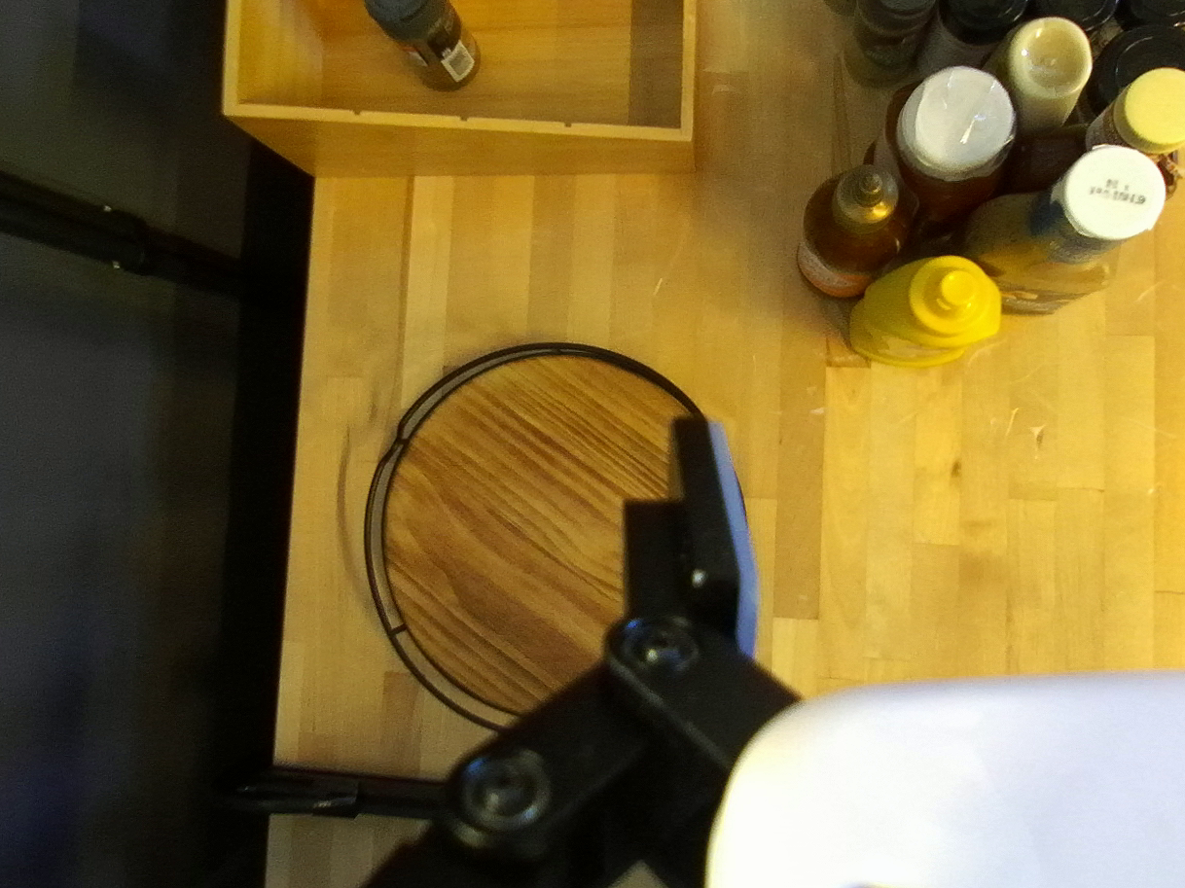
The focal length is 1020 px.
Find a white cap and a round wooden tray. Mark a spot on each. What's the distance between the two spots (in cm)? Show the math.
White cap: pixel (953, 130), depth ≈ 51.1 cm
Round wooden tray: pixel (531, 444), depth ≈ 65.4 cm
Gap in the image plane ≈ 27.5 cm
Depth gap = 65.4 - 51.1 = 14.3 cm
Distance = sqrt(gap in the image plane^2 + depth gap^2) = sqrt(27.5^2 + 14.3^2) = 31.0 cm
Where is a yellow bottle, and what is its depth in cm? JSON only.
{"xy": [927, 309], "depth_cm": 51.7}
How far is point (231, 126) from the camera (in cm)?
90.7
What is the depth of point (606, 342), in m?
0.679
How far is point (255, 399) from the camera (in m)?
0.943
